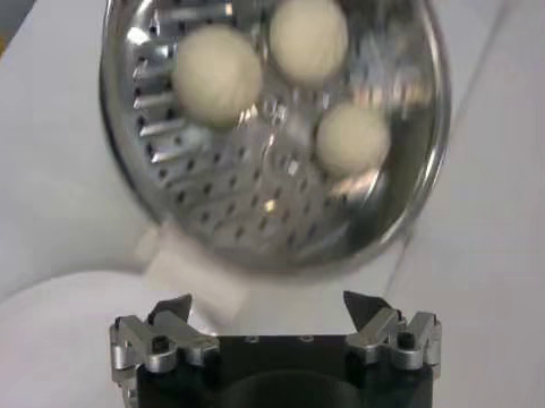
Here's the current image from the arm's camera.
object width the baozi at pixel (216, 74) = 0.07 m.
the steamer at pixel (250, 195) observed depth = 0.34 m.
distance between the steamer at pixel (250, 195) and the baozi at pixel (216, 74) = 0.11 m.
